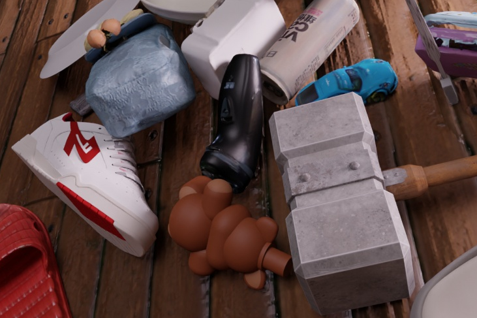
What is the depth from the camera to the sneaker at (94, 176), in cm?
65.3
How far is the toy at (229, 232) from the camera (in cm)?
54.1
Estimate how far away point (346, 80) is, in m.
0.592
